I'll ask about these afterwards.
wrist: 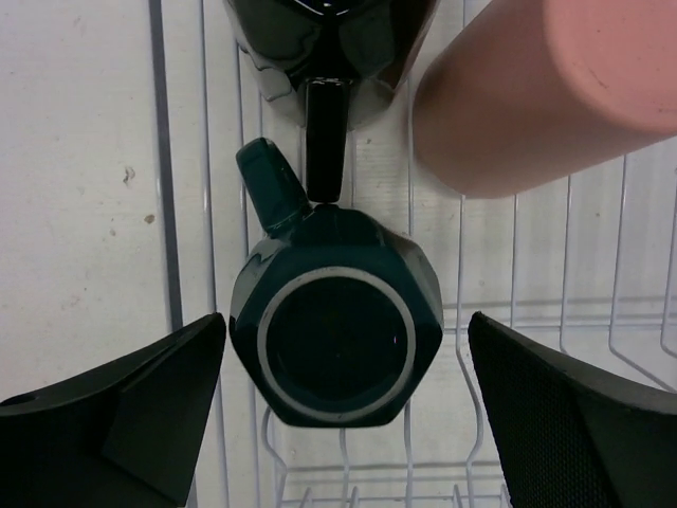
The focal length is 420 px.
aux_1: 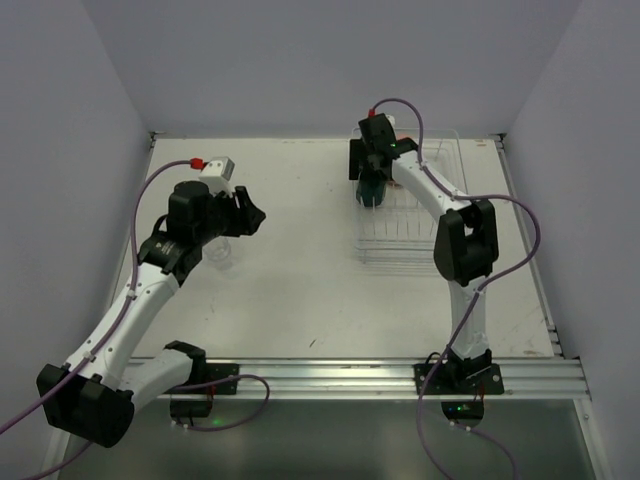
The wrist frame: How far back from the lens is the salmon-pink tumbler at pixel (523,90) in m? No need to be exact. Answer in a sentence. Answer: The depth is 0.12 m.
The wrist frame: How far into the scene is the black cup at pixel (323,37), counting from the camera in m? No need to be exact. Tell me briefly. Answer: Looks like 0.12 m.
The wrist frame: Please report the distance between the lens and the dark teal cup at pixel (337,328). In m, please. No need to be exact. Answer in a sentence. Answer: The camera is 0.12 m from the dark teal cup at pixel (337,328).
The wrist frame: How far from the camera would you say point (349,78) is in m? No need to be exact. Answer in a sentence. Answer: It's about 0.14 m away.
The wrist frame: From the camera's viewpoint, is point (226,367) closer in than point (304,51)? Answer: Nope
